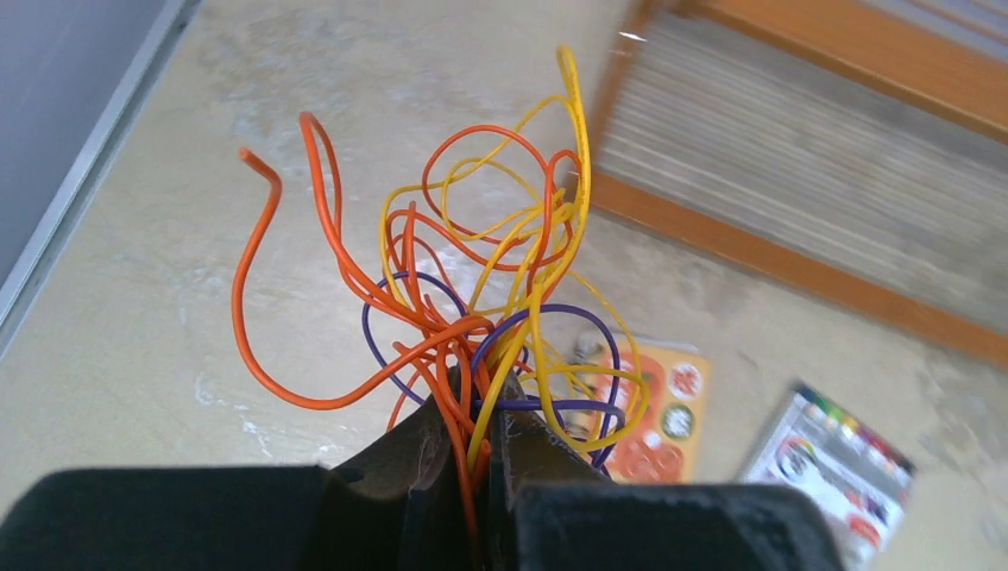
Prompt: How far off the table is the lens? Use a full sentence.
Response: The lens's height over the table is 32 centimetres.

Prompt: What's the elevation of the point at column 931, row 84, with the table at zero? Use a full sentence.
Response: Measured up from the table, the point at column 931, row 84 is at 16 centimetres.

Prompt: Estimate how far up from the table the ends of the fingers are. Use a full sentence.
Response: The fingertips are 17 centimetres off the table.

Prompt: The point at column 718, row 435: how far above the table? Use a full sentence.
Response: Measured up from the table, the point at column 718, row 435 is at 0 centimetres.

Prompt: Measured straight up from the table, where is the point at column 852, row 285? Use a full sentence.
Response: Relative to the table, the height of the point at column 852, row 285 is 2 centimetres.

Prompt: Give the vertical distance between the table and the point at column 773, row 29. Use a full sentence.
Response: Measured up from the table, the point at column 773, row 29 is at 16 centimetres.

